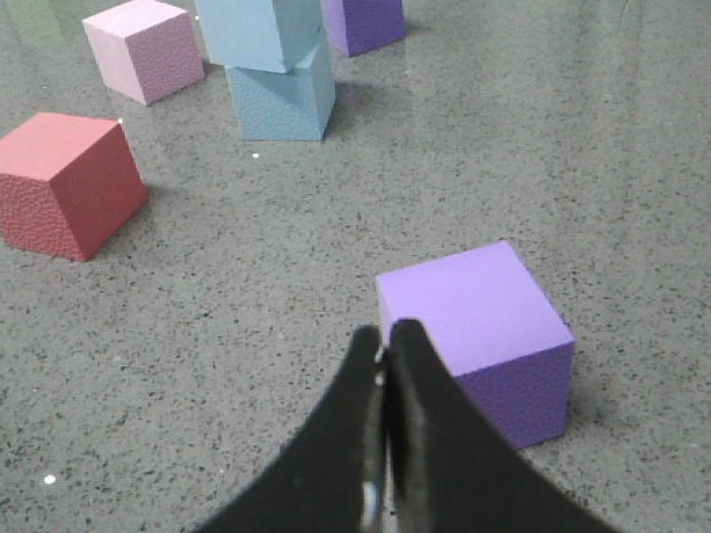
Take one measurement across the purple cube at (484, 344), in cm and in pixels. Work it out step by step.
True size ~ 8.7 cm
Opposite edges: (427, 262), (548, 437)
Apparent size = sqrt((548 - 427)**2 + (437 - 262)**2) = 213 px
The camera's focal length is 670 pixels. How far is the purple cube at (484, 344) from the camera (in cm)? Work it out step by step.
Distance = focal length * true size / apparent size = 670 * 8.7 / 213 = 27.4 cm
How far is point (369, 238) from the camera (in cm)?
39.5
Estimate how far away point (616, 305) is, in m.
0.339
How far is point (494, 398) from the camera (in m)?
0.253
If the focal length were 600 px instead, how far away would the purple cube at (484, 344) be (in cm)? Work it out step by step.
Distance = focal length * true size / apparent size = 600 * 8.7 / 213 = 24.5 cm
